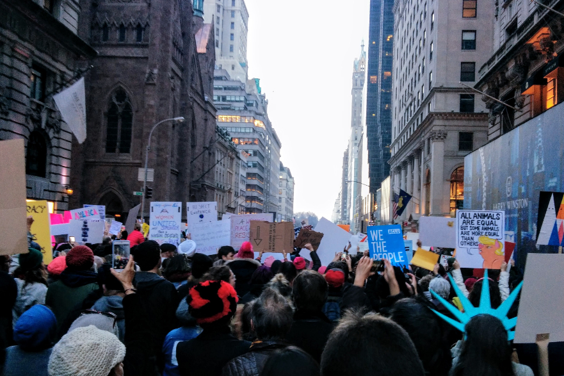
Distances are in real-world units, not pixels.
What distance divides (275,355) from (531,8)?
1121 inches

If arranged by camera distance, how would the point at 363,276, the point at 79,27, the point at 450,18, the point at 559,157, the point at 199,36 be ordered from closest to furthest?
the point at 363,276
the point at 559,157
the point at 79,27
the point at 450,18
the point at 199,36

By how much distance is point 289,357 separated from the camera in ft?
8.26

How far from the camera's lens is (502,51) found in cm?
2923

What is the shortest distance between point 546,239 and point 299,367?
6.00m

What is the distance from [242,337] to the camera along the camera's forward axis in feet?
14.9

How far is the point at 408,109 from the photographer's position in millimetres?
63437

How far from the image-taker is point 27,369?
3.68 metres

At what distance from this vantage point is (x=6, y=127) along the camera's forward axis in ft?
68.5

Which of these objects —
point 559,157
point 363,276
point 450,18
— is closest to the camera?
point 363,276

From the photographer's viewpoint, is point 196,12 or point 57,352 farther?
point 196,12

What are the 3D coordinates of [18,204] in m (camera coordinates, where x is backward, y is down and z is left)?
(-3.86, 0.13, 2.01)

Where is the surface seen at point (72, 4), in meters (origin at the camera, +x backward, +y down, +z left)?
(-26.70, -9.63, 11.02)

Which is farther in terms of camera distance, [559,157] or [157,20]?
[157,20]

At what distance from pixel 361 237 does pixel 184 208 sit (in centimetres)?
3207

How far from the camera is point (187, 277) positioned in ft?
21.3

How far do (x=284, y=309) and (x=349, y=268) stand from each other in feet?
14.4

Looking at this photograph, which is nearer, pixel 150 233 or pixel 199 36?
pixel 150 233

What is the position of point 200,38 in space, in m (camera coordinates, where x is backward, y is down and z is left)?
(-57.96, -17.13, 9.30)

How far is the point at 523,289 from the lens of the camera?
141 inches

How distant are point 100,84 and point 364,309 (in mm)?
39212

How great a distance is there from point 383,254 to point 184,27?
43.0m

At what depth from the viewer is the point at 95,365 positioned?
2.70 meters
